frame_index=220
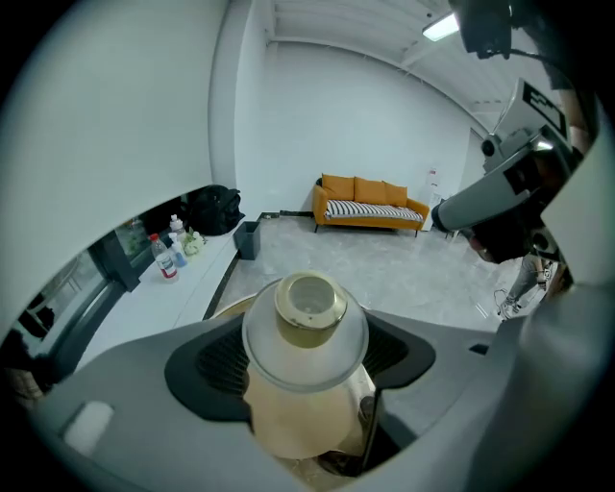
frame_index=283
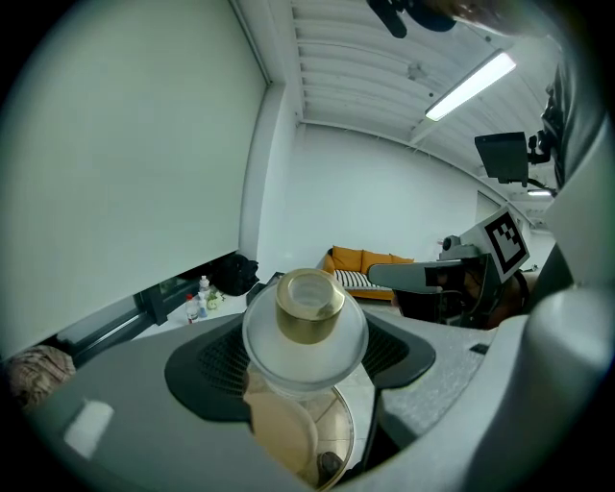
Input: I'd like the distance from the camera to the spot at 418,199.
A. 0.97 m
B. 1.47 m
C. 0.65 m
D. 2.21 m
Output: D.
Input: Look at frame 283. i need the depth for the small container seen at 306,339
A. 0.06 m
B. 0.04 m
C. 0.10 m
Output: A.
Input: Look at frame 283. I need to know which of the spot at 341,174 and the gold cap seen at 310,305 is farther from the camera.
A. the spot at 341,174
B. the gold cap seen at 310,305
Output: A.
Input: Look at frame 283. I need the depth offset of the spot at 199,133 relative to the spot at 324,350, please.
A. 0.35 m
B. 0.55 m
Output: B.
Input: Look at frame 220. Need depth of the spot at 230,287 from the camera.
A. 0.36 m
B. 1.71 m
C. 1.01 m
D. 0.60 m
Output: C.
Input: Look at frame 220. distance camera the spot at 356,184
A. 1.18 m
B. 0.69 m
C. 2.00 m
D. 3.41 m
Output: C.
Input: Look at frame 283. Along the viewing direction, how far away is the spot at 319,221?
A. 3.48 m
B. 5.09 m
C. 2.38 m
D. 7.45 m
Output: C.
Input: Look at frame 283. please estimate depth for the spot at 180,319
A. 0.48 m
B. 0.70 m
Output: B.
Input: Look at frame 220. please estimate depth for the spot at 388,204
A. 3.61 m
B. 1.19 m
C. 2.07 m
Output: C.
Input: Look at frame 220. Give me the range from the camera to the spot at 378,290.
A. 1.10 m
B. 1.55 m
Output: A.
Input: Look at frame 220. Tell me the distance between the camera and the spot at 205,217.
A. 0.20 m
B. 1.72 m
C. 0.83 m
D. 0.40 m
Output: C.
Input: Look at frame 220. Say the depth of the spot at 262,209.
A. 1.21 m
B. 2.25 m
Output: B.
